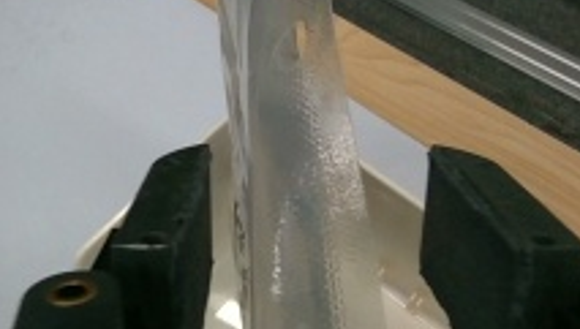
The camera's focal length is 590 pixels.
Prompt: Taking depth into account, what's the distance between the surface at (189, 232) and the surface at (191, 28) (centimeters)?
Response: 39.5 centimeters

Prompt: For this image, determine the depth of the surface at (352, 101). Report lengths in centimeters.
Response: 40.4 centimeters

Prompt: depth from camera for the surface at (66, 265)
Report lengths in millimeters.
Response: 357 millimeters

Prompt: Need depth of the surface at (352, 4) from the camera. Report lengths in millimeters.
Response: 1307 millimeters

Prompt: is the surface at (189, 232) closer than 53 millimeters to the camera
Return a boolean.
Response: false

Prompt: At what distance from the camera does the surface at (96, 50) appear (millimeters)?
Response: 449 millimeters

